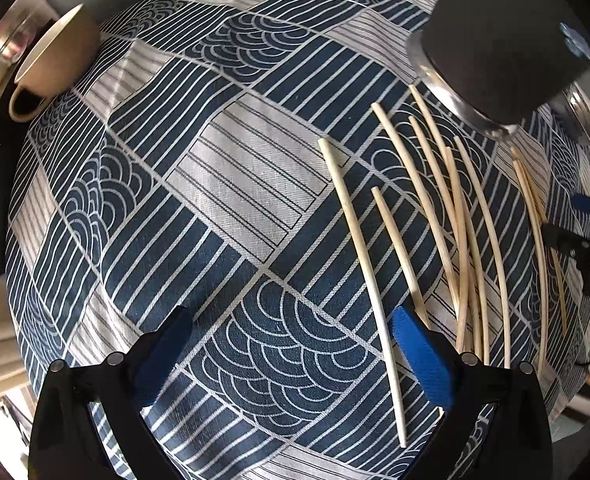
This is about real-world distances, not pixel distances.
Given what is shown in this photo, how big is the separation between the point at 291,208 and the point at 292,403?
3.37 inches

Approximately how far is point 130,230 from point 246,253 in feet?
0.20

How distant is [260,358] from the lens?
0.09 metres

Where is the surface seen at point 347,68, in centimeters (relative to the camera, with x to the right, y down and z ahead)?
(2.9, -9.4, 10.8)

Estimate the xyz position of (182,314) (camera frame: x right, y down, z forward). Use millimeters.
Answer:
(-45, 30, 87)

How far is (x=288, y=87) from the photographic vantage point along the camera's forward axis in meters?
0.11

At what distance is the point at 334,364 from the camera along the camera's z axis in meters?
0.09

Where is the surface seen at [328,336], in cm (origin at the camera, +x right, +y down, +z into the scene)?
(1.4, 4.0, 9.4)

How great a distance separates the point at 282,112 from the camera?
0.10m

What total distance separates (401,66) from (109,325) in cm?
22.0

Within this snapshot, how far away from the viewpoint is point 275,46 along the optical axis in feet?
0.36

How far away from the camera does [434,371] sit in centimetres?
6.4

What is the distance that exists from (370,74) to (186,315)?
15.2 centimetres

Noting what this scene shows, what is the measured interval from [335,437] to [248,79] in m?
0.19

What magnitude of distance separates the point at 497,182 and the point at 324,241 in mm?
112

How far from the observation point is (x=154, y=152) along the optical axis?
3.99 inches

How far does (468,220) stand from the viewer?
0.328ft

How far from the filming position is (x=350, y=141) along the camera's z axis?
0.10m
